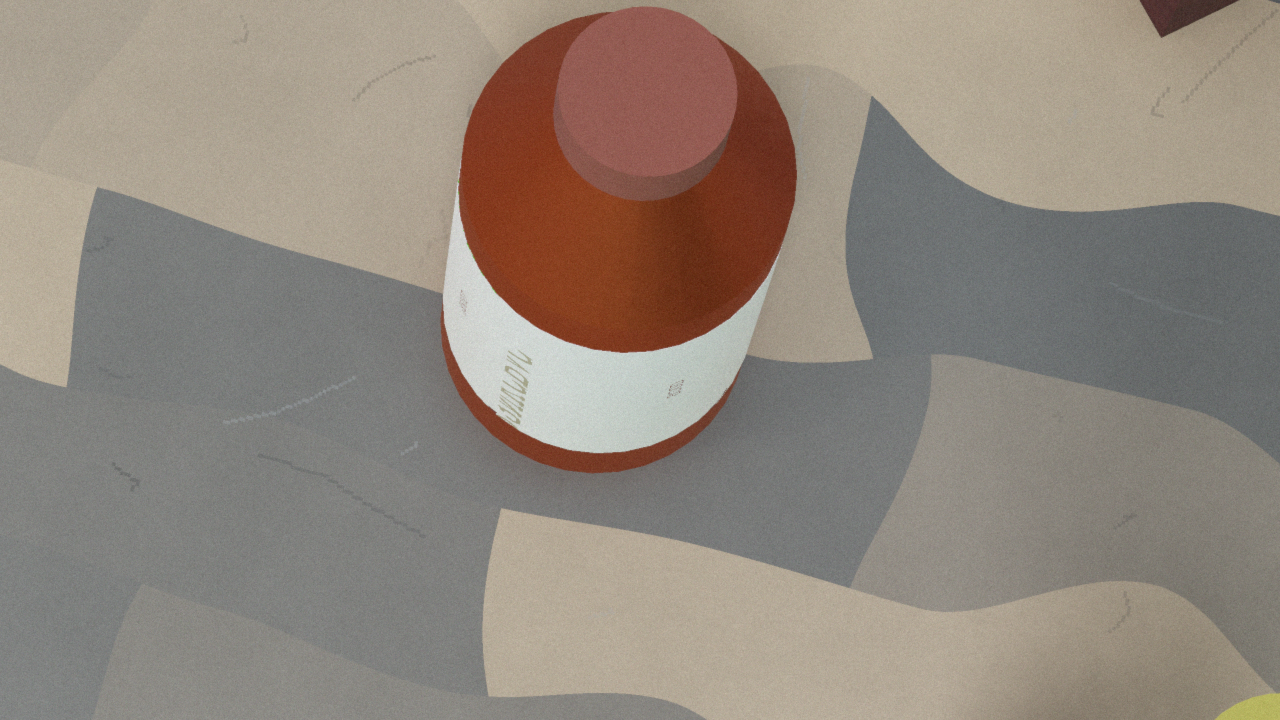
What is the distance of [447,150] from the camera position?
40.18 inches

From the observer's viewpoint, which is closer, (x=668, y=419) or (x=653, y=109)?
(x=653, y=109)

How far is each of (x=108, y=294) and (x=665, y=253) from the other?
0.487ft

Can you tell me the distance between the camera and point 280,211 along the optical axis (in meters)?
1.015

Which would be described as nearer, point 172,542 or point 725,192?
point 725,192

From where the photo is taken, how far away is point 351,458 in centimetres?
100.2

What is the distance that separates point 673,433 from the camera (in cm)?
99.0

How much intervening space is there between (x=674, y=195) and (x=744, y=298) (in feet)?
0.132

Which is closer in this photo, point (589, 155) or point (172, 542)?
point (589, 155)

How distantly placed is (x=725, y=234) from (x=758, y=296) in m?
0.034

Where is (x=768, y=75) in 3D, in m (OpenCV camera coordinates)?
(0.025, -0.055, 1.030)

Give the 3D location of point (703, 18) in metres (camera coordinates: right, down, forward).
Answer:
(0.012, -0.066, 1.032)

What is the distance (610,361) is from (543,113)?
53mm

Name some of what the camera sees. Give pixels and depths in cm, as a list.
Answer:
- bottle [613, 238]: 90.0 cm

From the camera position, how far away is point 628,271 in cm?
90.5

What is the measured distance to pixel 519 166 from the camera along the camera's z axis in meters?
0.905

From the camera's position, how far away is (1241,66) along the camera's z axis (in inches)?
40.85

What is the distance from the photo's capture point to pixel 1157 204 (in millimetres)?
1028
